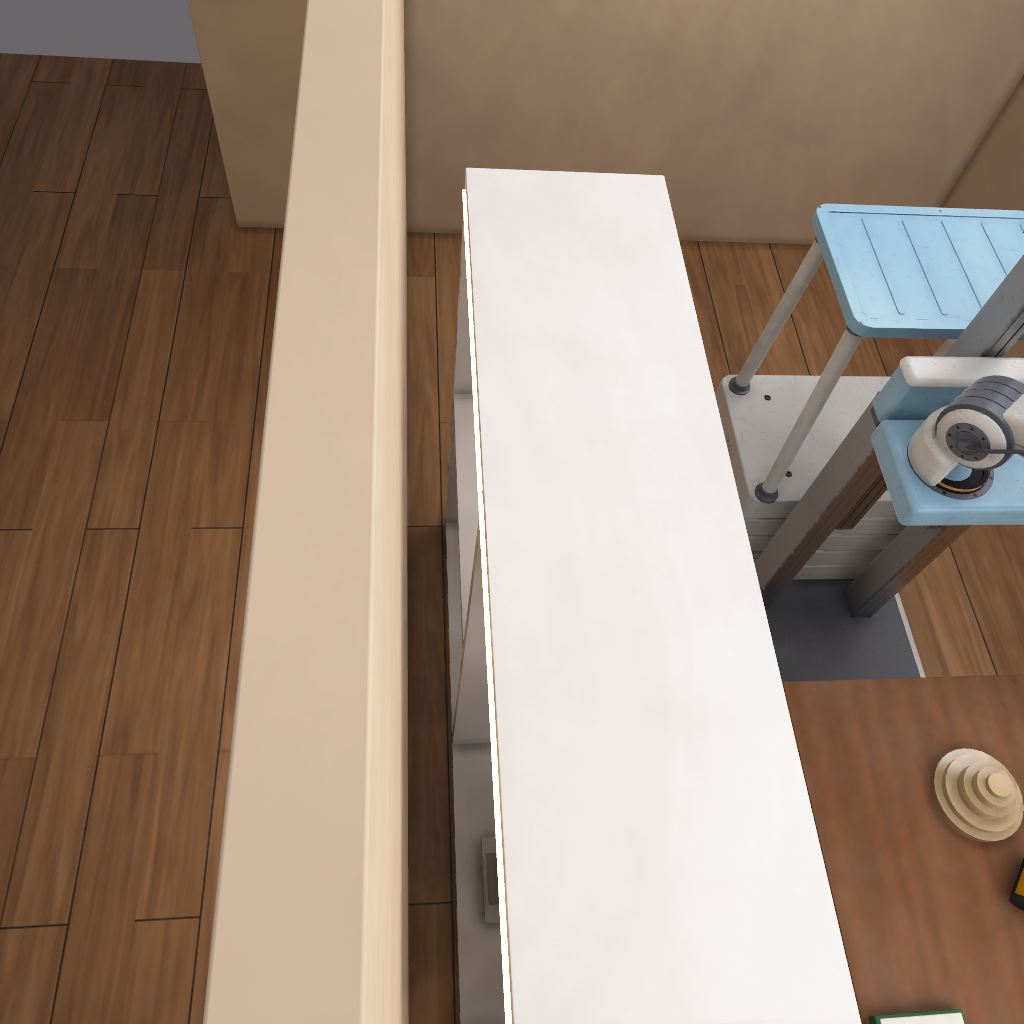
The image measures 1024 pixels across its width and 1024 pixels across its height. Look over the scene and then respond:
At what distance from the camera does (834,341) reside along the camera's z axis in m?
3.025

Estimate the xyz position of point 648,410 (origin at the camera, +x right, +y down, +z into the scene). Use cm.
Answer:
(19.7, -14.6, 124.3)

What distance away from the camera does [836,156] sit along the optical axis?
2941mm

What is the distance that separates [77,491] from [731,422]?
70.79 inches

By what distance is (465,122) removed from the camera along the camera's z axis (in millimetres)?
2740

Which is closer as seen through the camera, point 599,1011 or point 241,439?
point 599,1011

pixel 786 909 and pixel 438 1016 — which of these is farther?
pixel 438 1016

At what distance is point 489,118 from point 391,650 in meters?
2.507

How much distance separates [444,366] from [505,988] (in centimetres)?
216.0

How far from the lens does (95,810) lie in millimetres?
2012

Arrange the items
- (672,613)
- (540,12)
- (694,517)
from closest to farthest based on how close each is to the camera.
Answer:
(672,613) → (694,517) → (540,12)

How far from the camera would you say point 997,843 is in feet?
4.433

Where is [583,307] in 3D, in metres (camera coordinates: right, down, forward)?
(0.111, -0.317, 1.336)

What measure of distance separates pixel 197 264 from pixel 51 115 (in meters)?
0.984

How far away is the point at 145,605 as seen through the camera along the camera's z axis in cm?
228.3

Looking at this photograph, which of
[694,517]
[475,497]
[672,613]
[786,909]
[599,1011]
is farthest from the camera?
[475,497]

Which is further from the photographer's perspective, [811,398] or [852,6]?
[852,6]

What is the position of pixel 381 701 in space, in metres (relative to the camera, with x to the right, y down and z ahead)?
(-0.064, 0.093, 0.422)

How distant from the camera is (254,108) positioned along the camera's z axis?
2.653 m

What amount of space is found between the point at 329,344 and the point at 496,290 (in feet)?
3.170

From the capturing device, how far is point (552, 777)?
37.81 inches

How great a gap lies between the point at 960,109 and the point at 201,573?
9.131 feet

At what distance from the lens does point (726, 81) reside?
8.781 feet
